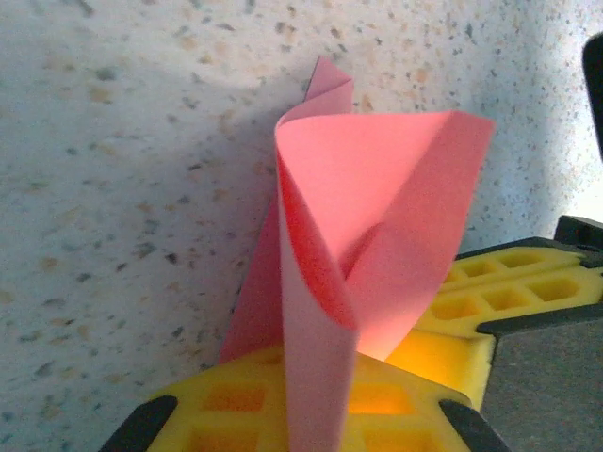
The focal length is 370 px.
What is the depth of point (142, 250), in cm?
7.2
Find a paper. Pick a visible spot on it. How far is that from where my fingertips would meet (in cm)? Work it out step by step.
Where the fingertips would meet: pixel (306, 360), depth: about 9.3 cm
Paper: pixel (367, 214), depth: about 9.0 cm
Forward = object depth - fingertip depth = 9.0 - 9.3 = -0.3 cm
Right of the fingertips: about 1.5 cm
Down from the fingertips: about -3.7 cm
Distance = sqrt(forward^2 + right^2 + down^2) = sqrt((-0.3)^2 + 1.5^2 + (-3.7)^2) = 4.0 cm
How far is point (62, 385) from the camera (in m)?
0.068
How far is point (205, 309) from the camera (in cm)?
8.3
